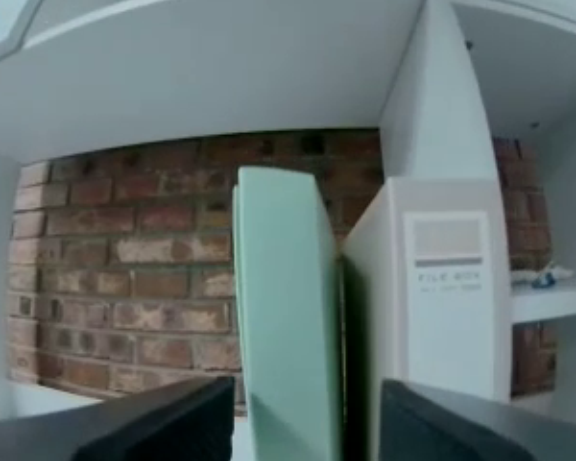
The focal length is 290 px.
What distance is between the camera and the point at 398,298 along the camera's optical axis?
12.2cm

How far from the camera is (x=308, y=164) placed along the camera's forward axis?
482mm

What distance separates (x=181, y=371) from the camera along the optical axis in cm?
44.3

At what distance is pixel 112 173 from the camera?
20.45 inches

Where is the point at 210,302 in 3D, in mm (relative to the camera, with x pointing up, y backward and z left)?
(-117, -459, 128)

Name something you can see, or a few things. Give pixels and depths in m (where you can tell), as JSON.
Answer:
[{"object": "folder", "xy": [288, 419]}, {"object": "file box", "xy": [446, 287], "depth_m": 0.119}]

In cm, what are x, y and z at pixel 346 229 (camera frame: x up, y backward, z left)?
(0.2, -45.6, -9.4)

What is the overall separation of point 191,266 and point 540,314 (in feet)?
1.51

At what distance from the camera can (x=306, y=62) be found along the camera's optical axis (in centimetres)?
28.9

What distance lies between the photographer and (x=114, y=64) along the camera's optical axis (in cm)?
27.0

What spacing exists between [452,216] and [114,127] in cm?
46.1

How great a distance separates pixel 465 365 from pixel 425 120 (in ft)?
0.68

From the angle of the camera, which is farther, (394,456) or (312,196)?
(312,196)

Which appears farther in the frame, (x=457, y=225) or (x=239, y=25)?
(x=239, y=25)

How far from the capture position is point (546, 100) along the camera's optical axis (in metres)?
0.28

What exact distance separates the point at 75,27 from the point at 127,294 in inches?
16.26

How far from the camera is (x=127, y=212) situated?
1.648 feet

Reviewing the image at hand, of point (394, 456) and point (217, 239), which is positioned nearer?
point (394, 456)
